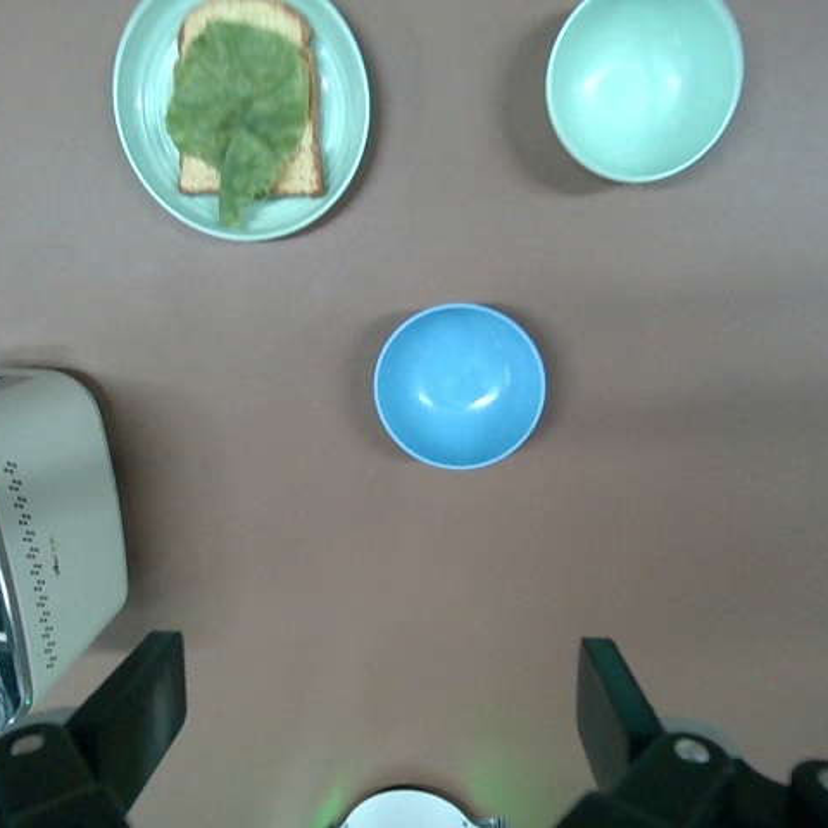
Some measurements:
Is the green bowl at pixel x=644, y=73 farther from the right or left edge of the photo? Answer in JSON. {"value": "left"}
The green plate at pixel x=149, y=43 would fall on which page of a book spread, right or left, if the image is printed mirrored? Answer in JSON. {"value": "right"}
